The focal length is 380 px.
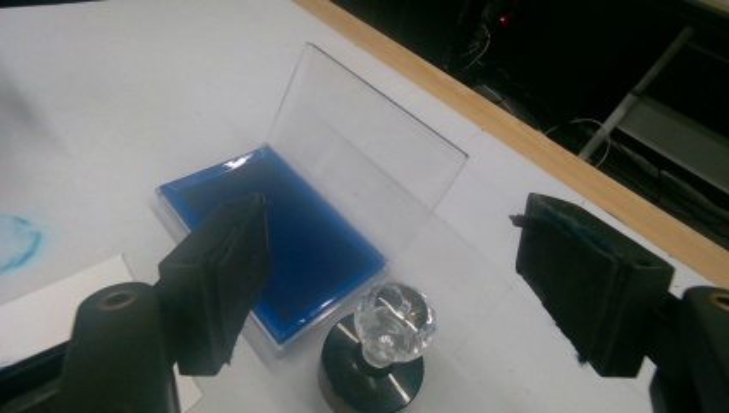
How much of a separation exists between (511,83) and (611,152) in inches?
23.65

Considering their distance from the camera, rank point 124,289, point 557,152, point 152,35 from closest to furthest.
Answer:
point 124,289 < point 152,35 < point 557,152

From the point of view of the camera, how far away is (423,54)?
61.31 inches

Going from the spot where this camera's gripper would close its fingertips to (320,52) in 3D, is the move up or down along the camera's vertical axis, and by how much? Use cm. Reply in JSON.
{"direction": "up", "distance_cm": 10.9}

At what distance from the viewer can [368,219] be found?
0.271 m

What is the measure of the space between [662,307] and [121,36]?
1.550 ft

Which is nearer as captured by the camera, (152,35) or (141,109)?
(141,109)

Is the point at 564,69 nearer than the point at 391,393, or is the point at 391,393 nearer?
the point at 391,393

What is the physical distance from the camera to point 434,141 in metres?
0.216

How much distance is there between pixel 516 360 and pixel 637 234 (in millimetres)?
199

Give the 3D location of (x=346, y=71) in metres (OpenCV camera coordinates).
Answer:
(-0.011, -0.087, 0.241)

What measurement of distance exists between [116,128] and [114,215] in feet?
0.303

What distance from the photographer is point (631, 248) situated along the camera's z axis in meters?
0.071

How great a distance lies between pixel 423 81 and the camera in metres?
0.479

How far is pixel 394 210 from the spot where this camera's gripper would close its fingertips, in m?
0.137

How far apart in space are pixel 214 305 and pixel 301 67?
22.5 centimetres

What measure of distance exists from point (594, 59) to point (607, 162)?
1.407 ft

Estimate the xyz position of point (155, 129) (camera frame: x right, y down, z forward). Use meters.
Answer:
(-0.167, -0.061, 0.298)

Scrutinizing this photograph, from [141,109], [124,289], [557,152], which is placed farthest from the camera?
[557,152]

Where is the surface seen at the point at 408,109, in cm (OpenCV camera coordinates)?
(4.7, -10.3, 39.8)

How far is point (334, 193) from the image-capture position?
11.14 inches

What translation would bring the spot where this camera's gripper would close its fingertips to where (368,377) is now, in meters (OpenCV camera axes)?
(-0.006, 0.075, 0.065)

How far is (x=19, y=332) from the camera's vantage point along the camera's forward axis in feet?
0.602

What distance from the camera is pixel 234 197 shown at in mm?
251

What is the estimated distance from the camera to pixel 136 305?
6.1cm

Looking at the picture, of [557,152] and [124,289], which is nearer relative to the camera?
[124,289]

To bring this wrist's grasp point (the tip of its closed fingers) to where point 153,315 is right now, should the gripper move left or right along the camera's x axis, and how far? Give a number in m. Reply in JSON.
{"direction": "left", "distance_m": 0.042}
